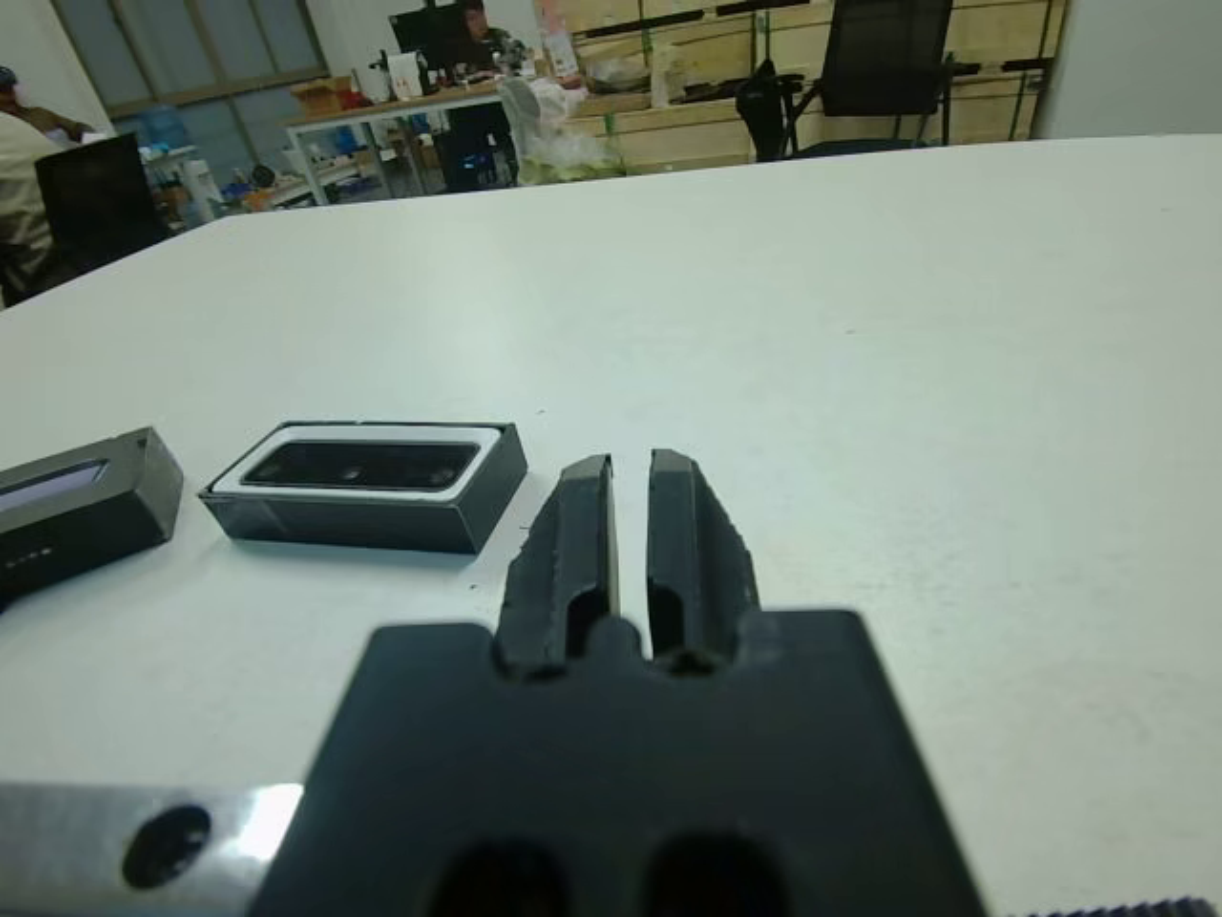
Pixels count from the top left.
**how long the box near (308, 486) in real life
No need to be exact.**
11 cm

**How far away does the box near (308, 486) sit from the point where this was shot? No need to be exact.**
19 cm

